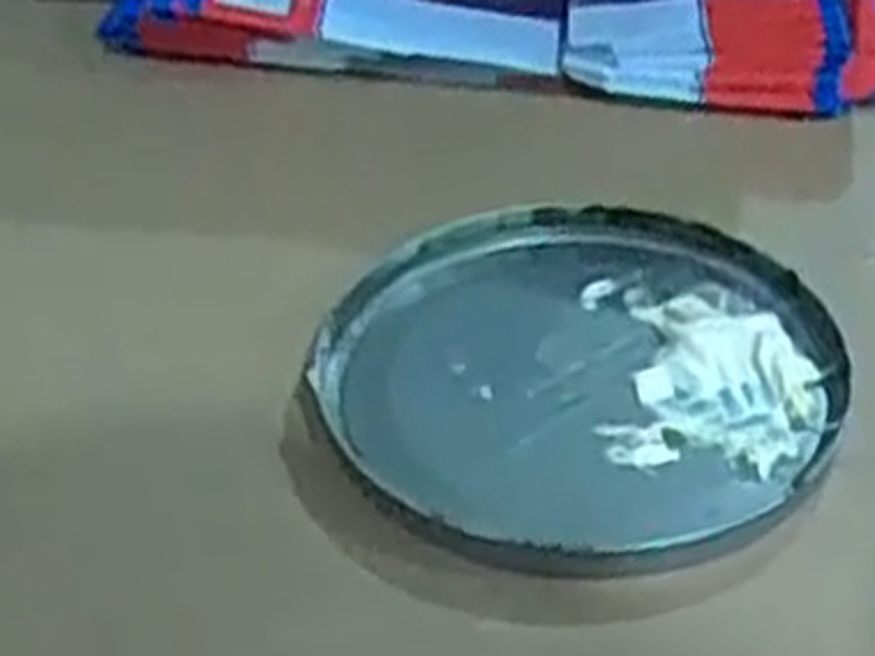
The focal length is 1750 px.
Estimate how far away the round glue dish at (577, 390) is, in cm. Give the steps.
Endpoints: (302, 390), (852, 390)
Physical size ~ 17.7 cm
Apparent size = 852 - 302 = 550 px
Distance from the camera = focal length * physical size / apparent size = 1750 * 17.7 / 550 = 56.3 cm
